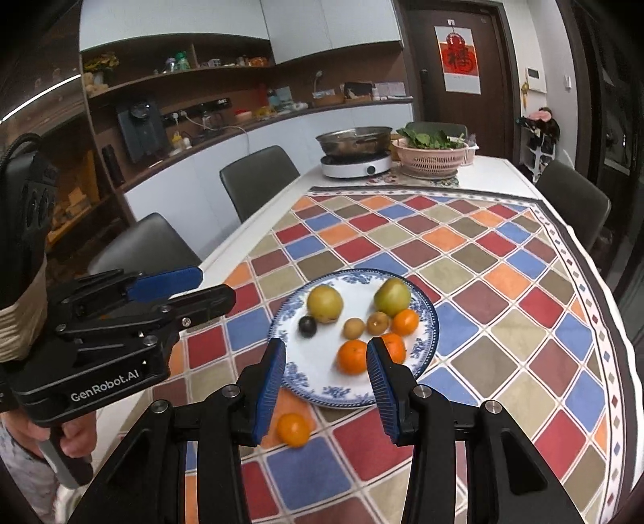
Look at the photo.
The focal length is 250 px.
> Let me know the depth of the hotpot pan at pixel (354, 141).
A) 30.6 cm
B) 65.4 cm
B)
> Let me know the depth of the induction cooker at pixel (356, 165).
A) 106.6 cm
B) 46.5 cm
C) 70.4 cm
C)
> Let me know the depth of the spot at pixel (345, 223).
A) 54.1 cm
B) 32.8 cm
A)
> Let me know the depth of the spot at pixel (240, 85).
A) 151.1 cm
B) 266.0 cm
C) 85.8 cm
A)
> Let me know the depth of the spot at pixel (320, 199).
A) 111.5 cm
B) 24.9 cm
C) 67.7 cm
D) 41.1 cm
C)
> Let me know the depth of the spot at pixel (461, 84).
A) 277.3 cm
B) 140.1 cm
B)
